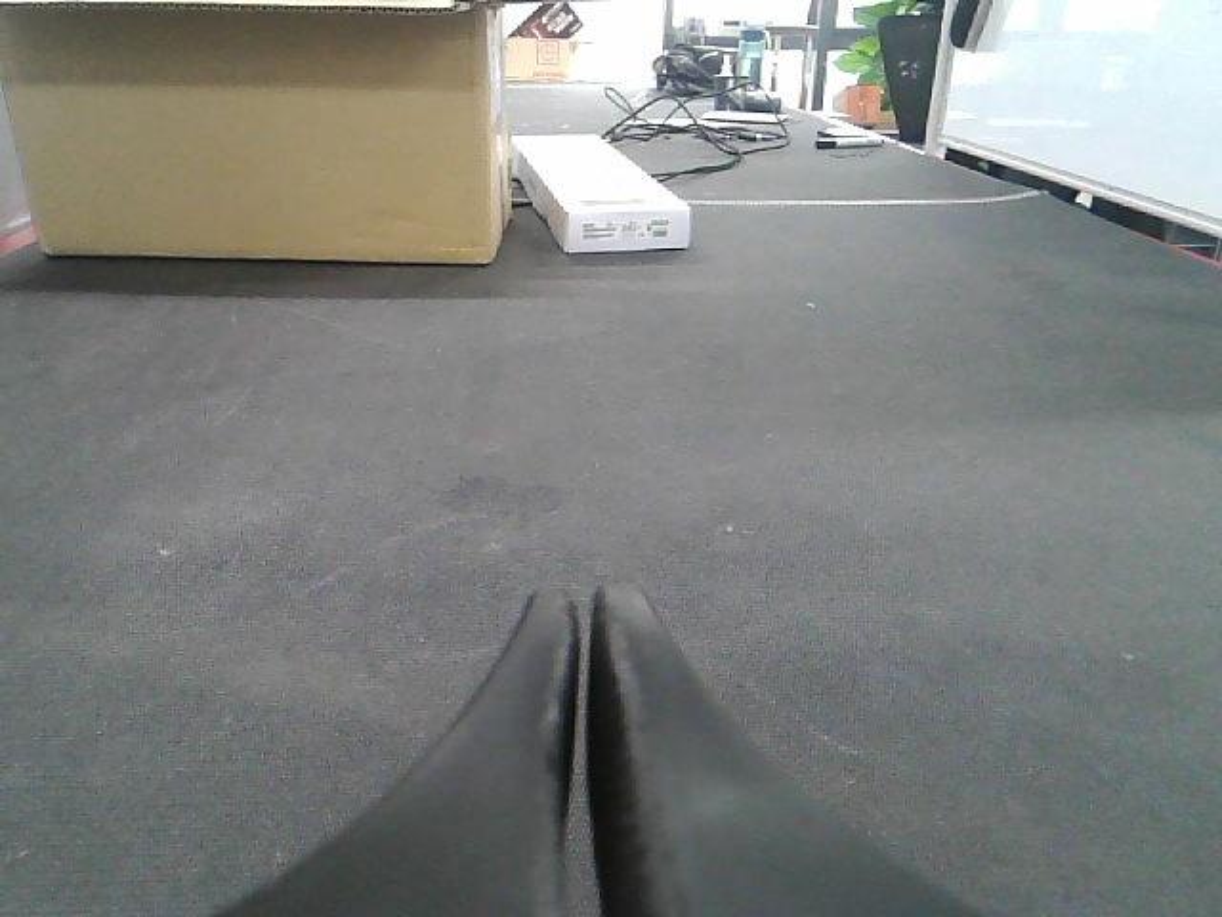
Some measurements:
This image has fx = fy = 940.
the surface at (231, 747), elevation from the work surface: 0.000 metres
